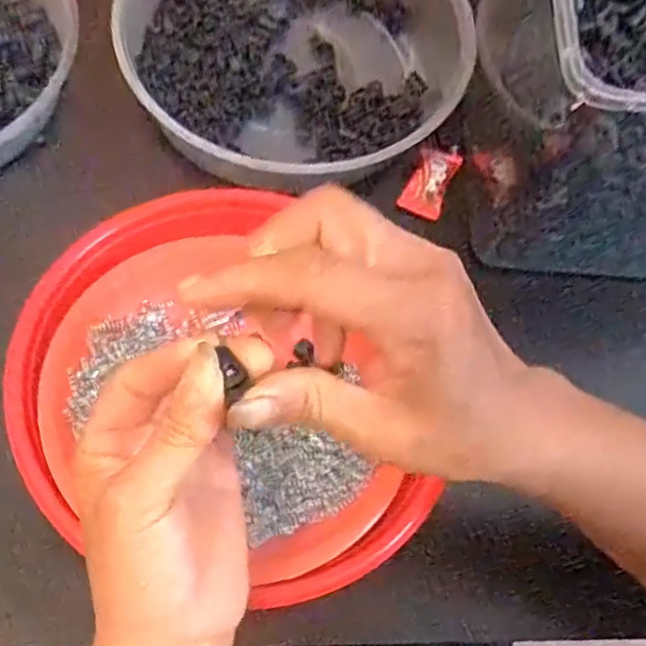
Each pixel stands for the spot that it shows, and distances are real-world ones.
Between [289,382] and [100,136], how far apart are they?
1.245ft

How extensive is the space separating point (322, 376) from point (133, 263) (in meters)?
0.189

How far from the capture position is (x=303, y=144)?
1.504 ft

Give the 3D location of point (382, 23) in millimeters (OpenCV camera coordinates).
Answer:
(33, -203, 526)

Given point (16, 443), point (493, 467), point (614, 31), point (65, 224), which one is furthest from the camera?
point (65, 224)

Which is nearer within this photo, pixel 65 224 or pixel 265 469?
pixel 265 469

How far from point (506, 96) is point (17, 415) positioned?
351 mm

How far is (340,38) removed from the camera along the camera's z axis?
1.687 feet

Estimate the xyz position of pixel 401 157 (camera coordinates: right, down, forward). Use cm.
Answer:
(4.4, -9.8, 45.3)

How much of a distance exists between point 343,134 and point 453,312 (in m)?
0.284

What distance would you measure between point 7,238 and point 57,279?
6.35 inches

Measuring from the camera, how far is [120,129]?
0.513 m

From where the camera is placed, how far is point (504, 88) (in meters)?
0.454

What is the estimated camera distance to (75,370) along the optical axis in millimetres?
326

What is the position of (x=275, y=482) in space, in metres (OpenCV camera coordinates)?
(-0.026, 0.086, 0.324)

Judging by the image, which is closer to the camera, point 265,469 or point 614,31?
point 265,469

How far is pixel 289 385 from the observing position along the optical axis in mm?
204

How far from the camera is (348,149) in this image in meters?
0.455

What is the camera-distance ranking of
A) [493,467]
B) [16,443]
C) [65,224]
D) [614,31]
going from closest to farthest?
[493,467], [16,443], [614,31], [65,224]

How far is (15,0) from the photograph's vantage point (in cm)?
46.7

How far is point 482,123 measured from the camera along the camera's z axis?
0.468m

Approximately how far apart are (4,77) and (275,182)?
18.8 cm
